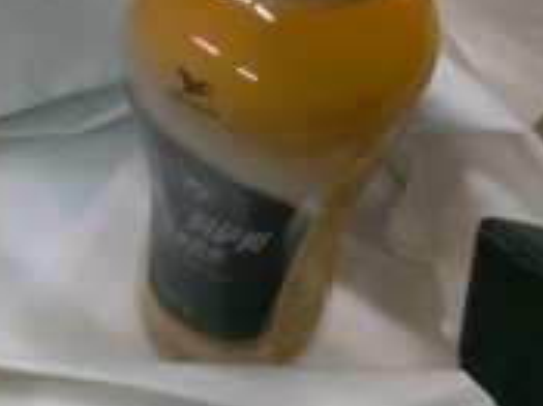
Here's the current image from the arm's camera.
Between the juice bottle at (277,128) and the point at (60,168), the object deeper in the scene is the point at (60,168).
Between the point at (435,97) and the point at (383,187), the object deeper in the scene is the point at (383,187).
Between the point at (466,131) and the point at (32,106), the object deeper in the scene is the point at (32,106).
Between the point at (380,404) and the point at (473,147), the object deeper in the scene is the point at (473,147).
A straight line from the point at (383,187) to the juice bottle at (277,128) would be six inches long.
